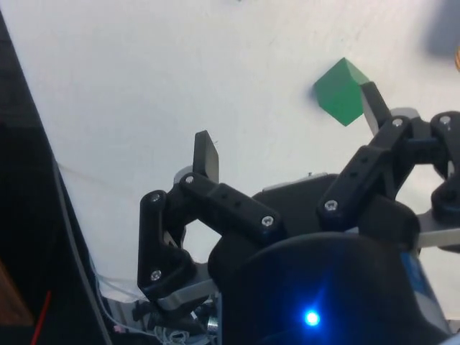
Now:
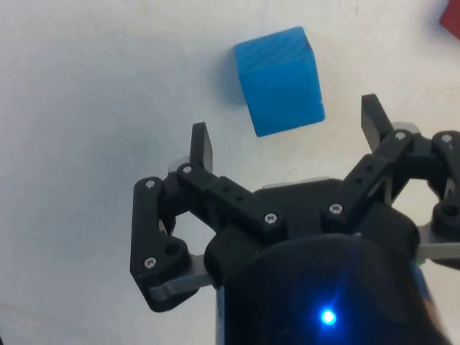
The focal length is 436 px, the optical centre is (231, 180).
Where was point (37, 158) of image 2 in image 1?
[88, 40]
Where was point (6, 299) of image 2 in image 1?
[72, 165]
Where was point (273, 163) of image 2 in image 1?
[259, 33]
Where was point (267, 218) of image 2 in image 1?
moved
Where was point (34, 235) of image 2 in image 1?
[90, 107]
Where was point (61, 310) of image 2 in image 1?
[114, 173]
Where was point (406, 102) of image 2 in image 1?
out of view
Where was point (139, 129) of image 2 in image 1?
[158, 11]
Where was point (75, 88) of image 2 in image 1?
out of view
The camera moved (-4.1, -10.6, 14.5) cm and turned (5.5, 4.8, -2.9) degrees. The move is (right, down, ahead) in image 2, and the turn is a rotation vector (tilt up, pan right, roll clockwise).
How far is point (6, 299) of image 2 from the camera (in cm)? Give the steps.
Same point in image 1: (72, 165)
Lens distortion: small
With the camera's turn undone = (72, 165) rotated by (-5.5, -4.8, 2.9) degrees = (29, 198)
Shift in y = 198 - 299 = -101 px
Pixels from centre = 198 - 180 = 18 px
Depth = (focal length * move down - pixels from centre * move ahead) / shift = (436 * (-10.6) - 18 * 14.5) / (-101) = (-4621.6 - 261) / (-101) = -4882.6 / (-101) = 48.3 cm
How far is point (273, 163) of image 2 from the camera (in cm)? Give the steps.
Same point in image 1: (259, 33)
Lens distortion: small
With the camera's turn undone = (259, 33) rotated by (-5.5, -4.8, 2.9) degrees = (228, 79)
Shift in y = 79 - 163 = -84 px
Pixels from centre = 79 - 180 = -101 px
Depth = (focal length * move down - pixels from centre * move ahead) / shift = (436 * (-10.6) - (-101) * 14.5) / (-84) = (-4621.6 - (-1464.5)) / (-84) = -3157.1 / (-84) = 37.6 cm
